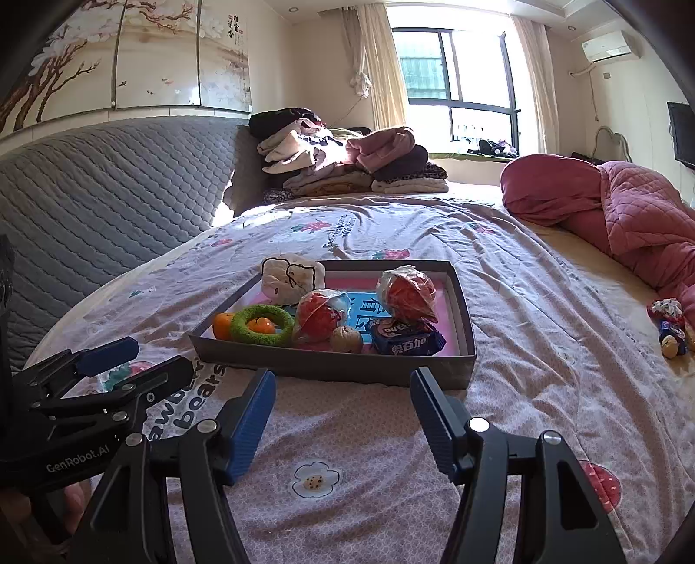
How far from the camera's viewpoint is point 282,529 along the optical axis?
0.122 metres

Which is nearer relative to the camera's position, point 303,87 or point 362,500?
point 362,500

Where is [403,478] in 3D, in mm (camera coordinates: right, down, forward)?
(39, 117, 147)

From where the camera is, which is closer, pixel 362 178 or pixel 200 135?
pixel 200 135

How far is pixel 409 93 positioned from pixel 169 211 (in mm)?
3280

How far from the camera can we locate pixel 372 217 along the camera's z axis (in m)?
0.729

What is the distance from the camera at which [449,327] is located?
28.5 cm

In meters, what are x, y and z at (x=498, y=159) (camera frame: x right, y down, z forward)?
(1.647, -1.546, 2.210)

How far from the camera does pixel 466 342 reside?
237 mm

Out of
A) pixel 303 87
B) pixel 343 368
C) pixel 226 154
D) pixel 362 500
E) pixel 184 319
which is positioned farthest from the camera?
pixel 303 87

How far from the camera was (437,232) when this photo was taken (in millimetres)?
580

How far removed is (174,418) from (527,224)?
0.911 metres

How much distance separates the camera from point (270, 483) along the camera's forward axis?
15.3 centimetres

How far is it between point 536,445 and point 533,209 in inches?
33.85

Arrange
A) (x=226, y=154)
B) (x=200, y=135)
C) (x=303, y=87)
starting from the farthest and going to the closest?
(x=303, y=87), (x=226, y=154), (x=200, y=135)

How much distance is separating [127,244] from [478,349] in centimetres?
94.8

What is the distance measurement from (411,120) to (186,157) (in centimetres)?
232.0

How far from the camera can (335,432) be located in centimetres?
18.7

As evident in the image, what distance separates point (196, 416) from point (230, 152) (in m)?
1.345

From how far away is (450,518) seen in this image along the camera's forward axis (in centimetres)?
11.5

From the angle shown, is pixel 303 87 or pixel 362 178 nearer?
pixel 362 178

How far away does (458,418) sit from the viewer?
0.261ft

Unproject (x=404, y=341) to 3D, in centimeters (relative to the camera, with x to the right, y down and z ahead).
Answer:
(5.3, 3.4, 23.3)
